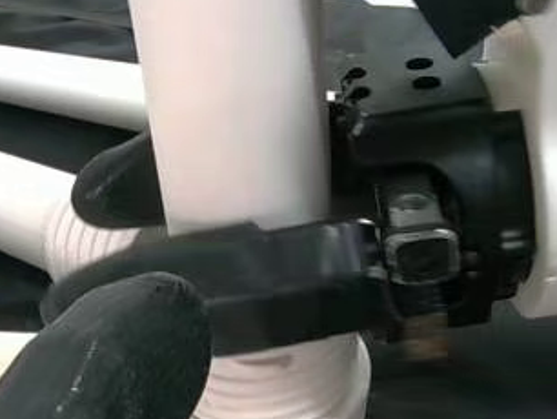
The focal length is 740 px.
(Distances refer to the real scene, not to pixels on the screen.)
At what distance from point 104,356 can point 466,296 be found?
3.86 inches

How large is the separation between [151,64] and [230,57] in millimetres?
18

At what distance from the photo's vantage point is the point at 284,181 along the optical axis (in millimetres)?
154

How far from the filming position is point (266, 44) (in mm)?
145

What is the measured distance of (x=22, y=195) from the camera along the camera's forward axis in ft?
0.915

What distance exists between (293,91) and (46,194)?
0.151 m

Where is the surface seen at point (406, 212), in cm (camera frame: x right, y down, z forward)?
(2.4, 0.1, 14.0)

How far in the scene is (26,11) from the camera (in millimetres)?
600

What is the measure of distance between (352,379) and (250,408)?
1.24 inches

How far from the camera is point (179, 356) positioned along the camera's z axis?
0.284 ft

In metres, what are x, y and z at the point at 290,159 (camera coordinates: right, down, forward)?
(0.002, -0.010, 0.153)

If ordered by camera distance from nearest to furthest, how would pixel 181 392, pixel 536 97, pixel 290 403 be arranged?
1. pixel 181 392
2. pixel 536 97
3. pixel 290 403

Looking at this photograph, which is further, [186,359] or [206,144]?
[206,144]

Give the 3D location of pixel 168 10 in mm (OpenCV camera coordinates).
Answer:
(-21, -37, 146)

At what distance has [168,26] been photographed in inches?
5.78

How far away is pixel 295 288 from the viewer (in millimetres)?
140

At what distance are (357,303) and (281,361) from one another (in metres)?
0.046

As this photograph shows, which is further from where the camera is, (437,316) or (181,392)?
(437,316)

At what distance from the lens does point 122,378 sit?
0.237 feet

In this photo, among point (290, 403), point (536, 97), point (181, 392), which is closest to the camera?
point (181, 392)

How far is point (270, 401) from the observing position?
0.189 m

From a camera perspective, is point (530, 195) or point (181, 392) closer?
point (181, 392)
